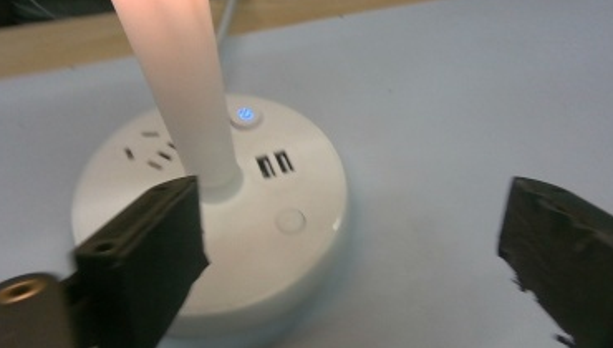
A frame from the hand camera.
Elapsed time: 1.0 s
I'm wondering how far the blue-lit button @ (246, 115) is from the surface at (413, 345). 131 mm
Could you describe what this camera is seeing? A round white device with power socket slots, two USB-style ports and an upright stem sits on a pale bluish-grey surface. Dark gripper fingers come in from the left and right edges, and a strip of wood-coloured surface shows along the top.
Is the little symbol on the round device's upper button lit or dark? It is lit.
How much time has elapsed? 1.0 s
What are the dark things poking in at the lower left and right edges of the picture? The gripper's fingers
